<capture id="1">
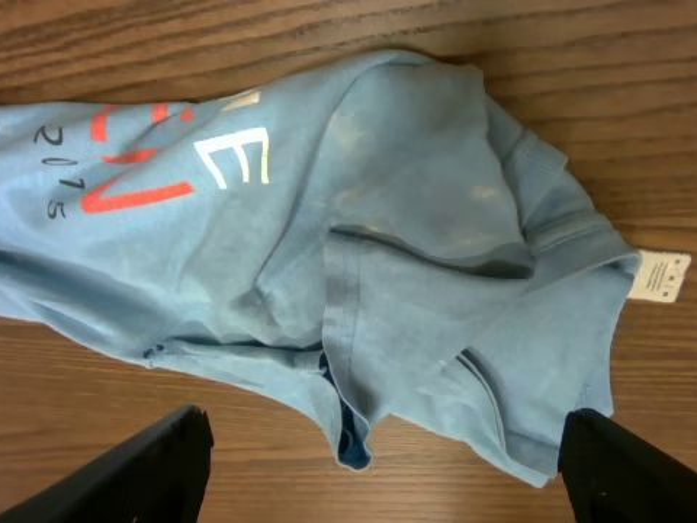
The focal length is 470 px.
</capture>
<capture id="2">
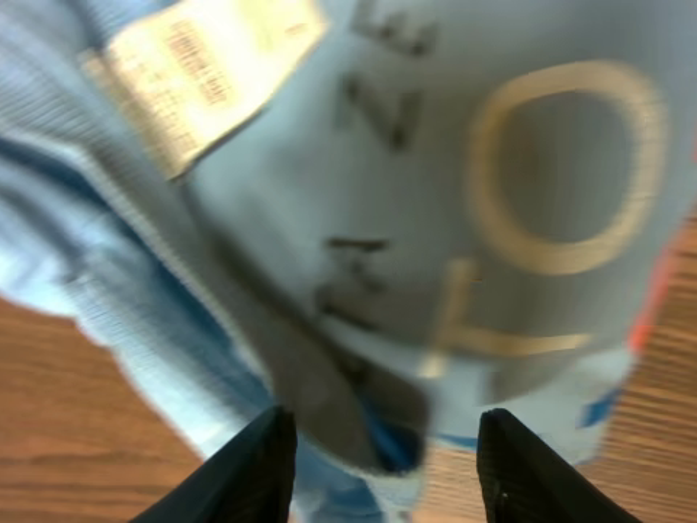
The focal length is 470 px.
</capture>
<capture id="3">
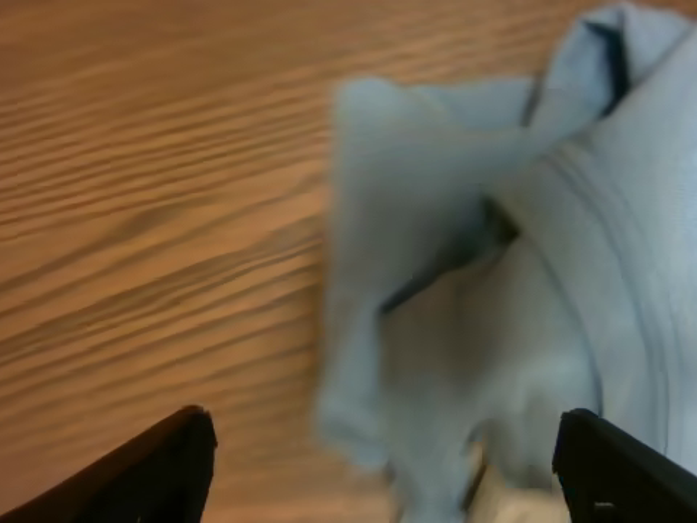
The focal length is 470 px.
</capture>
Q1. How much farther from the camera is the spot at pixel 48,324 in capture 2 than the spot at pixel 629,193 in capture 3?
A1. 67mm.

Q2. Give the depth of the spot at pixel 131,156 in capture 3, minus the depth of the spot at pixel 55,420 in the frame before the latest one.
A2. -51mm.

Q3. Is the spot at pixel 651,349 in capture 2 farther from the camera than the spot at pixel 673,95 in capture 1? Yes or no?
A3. No.

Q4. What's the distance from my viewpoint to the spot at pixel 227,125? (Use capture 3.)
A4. Roughly 175mm.

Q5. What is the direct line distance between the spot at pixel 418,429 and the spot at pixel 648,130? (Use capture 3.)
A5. Roughly 130mm.

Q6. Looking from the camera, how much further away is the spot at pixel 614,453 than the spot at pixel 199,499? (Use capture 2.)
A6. Roughly 105mm.

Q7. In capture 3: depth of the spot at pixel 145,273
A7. Roughly 187mm.

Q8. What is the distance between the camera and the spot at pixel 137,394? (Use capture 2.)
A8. Roughly 215mm.

